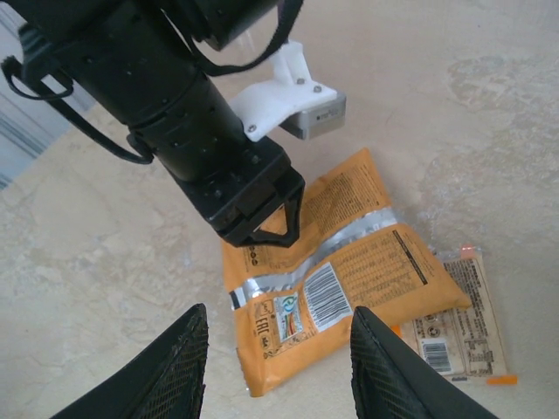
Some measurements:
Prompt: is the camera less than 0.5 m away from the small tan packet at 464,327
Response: yes

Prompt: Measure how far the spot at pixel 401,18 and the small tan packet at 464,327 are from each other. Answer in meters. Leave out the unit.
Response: 0.395

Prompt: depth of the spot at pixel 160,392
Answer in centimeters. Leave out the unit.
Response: 6.6

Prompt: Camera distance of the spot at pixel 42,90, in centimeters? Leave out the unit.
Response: 16.4

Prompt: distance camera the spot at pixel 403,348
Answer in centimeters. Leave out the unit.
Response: 7.3

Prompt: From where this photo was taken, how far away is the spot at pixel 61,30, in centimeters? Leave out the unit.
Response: 14.5

